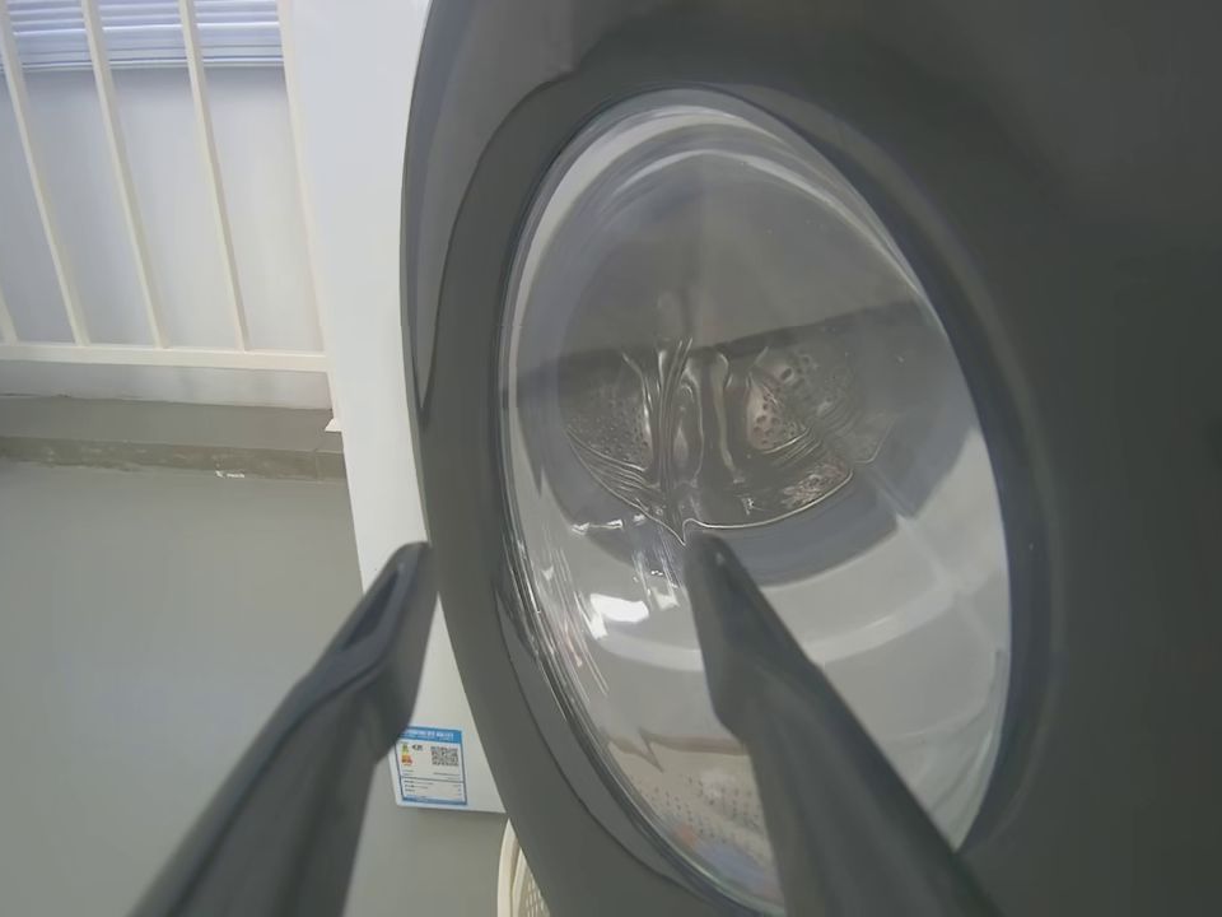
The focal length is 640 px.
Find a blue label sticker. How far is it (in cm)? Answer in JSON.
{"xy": [430, 746], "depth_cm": 56.0}
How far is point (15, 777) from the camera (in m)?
0.62
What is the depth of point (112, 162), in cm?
105.4
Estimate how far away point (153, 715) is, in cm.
70.9
